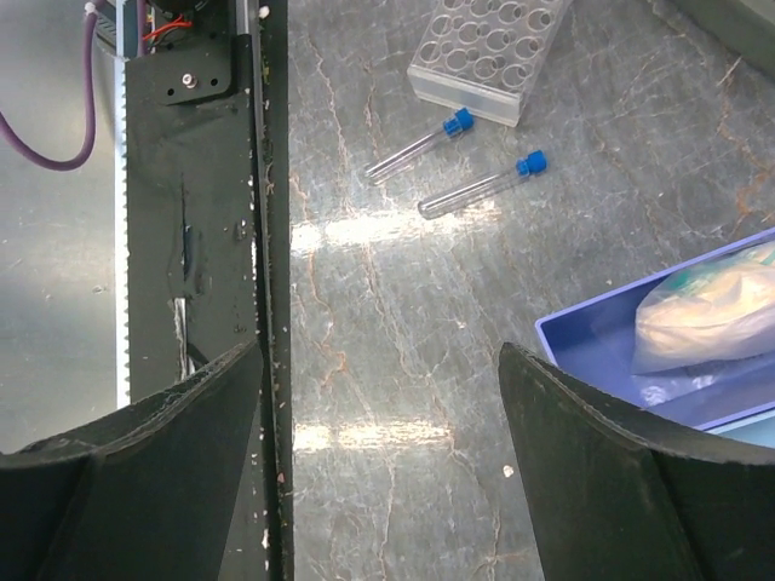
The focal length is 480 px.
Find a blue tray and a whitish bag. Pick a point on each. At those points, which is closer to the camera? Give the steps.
Blue tray: at (581, 339), depth ≈ 29.4 cm
Whitish bag: at (707, 308), depth ≈ 20.8 cm
Compare the depths: 20.8 < 29.4
Answer: whitish bag
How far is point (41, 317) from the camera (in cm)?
40.1
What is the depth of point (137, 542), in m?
0.07
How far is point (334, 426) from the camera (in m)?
0.33
